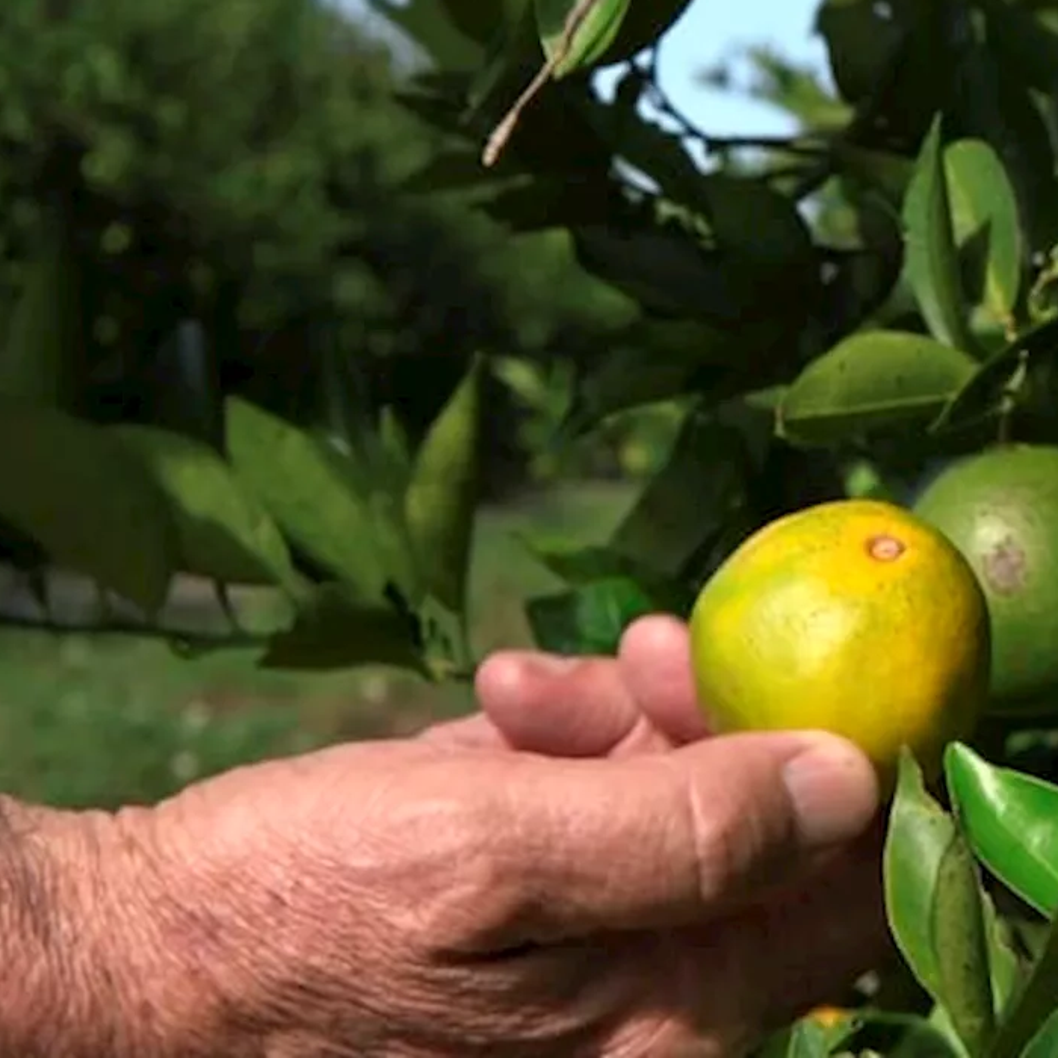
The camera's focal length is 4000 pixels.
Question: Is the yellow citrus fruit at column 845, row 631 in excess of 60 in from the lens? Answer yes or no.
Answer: No

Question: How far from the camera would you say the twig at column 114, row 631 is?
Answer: Its depth is about 98.2 cm.

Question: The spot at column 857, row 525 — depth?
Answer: Close to 82.8 cm.

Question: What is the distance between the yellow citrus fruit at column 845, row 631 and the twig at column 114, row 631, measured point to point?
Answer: roughly 24.3 cm

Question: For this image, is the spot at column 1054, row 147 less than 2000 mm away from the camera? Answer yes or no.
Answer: Yes

